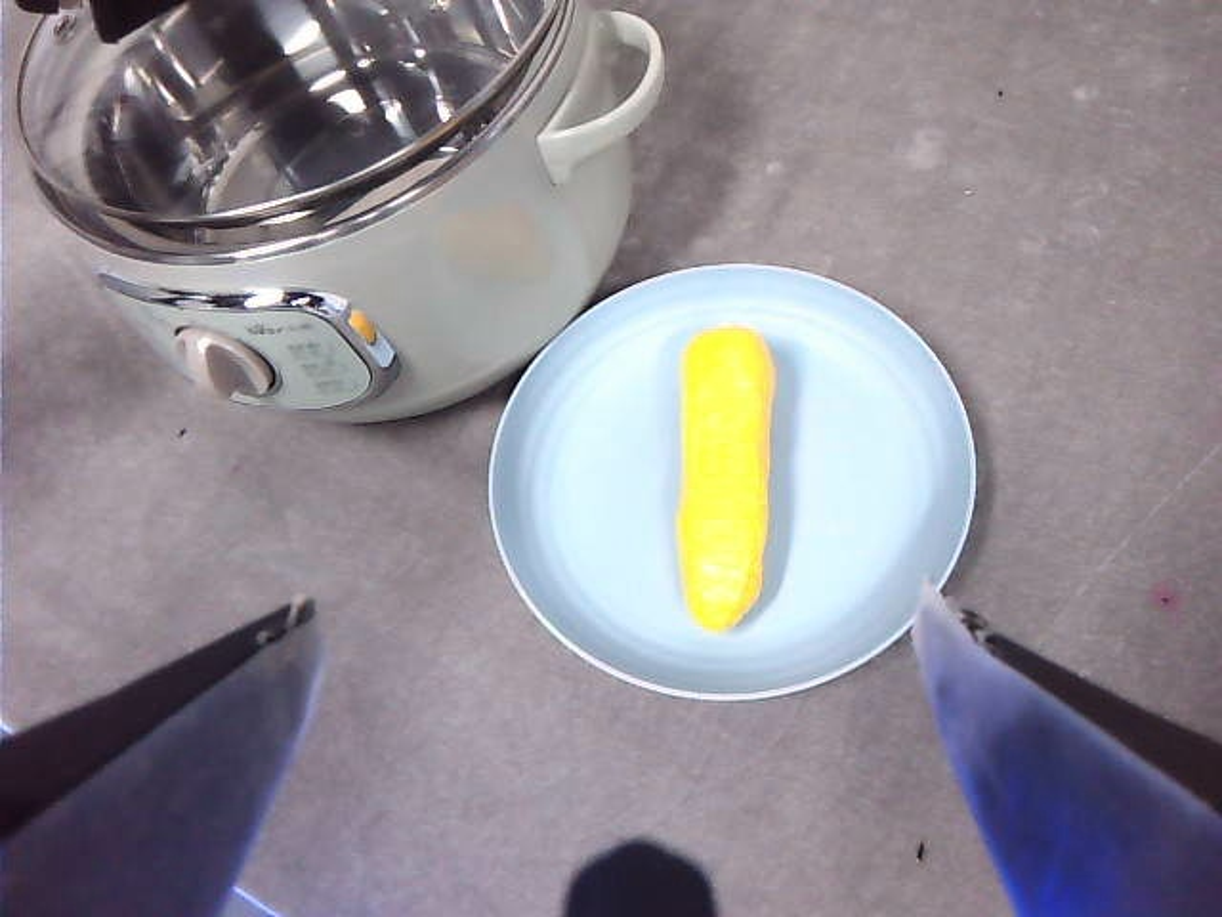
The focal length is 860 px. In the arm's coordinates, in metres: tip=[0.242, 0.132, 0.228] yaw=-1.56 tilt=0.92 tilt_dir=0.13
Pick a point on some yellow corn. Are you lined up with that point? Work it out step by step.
Yellow corn: pixel (728, 362)
Spot straight below the gripper: (706, 828)
Offset right in the picture: about 0.019 m
Offset up in the picture: about 0.174 m
Picture right, in the arm's axes = (cos(yaw), sin(yaw)) = (cos(-1.56), sin(-1.56)) = (0.011, -1.000)
Picture up, in the arm's axes = (-sin(yaw), cos(yaw)) = (1.000, 0.011)
Move = offset right * picture right + offset up * picture up = 0.019 * (0.011, -1.000) + 0.174 * (1.000, 0.011) = (0.174, -0.017) m
Target = tip + move = (0.242, 0.132) + (0.174, -0.017) = (0.416, 0.115) m
Length of the move = sqrt(0.174^2 + (-0.017)^2) = 0.175 m
Lined up (within 0.02 m)? 0.175 >= 0.02, so no
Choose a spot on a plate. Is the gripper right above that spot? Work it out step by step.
Plate: pixel (871, 482)
Spot straight below the gripper: (706, 828)
Offset right in the picture: about 0.075 m
Offset up in the picture: about 0.132 m
Picture right, in the arm's axes = (cos(yaw), sin(yaw)) = (cos(-1.56), sin(-1.56)) = (0.011, -1.000)
Picture up, in the arm's axes = (-sin(yaw), cos(yaw)) = (1.000, 0.011)
Move = offset right * picture right + offset up * picture up = 0.075 * (0.011, -1.000) + 0.132 * (1.000, 0.011) = (0.133, -0.074) m
Target = tip + move = (0.242, 0.132) + (0.133, -0.074) = (0.375, 0.058) m
Length of the move = sqrt(0.133^2 + (-0.074)^2) = 0.152 m
Lined up (within 0.02 m)? 0.152 >= 0.02, so no
